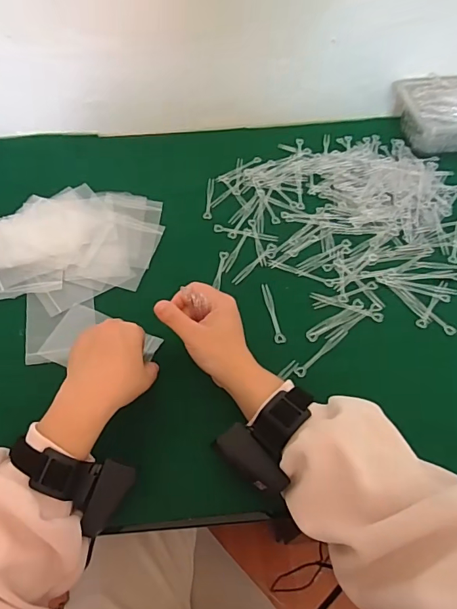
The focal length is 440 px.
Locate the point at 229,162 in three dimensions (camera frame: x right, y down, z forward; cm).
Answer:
(-0.7, -20.5, 71.2)

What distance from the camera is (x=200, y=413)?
51.9 cm

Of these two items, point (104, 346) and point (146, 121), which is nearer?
point (104, 346)

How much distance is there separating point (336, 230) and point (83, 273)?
339 mm

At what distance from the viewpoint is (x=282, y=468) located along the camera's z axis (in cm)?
38.2

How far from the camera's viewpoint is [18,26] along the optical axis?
0.637 m

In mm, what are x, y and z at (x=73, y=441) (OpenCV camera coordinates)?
(-130, 117, 340)

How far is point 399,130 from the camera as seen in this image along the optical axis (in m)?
0.788

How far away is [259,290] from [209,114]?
329 millimetres

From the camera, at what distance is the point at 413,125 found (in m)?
0.735

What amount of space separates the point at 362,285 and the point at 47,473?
428mm

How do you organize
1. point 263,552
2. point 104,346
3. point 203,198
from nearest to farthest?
point 104,346 < point 203,198 < point 263,552

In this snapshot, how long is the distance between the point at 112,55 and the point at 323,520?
0.668 m

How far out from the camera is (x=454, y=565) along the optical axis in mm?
299

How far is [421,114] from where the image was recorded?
0.727 metres

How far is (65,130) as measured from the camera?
70.3 cm

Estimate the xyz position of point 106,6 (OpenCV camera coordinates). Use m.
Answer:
(-0.174, -0.396, 0.649)

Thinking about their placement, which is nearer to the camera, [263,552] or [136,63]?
[136,63]

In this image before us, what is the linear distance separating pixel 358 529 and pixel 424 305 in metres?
0.315

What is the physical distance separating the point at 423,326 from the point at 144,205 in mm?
386

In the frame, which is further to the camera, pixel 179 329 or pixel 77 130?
pixel 77 130

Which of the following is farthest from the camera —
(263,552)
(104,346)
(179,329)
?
(263,552)

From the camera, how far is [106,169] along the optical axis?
2.218ft
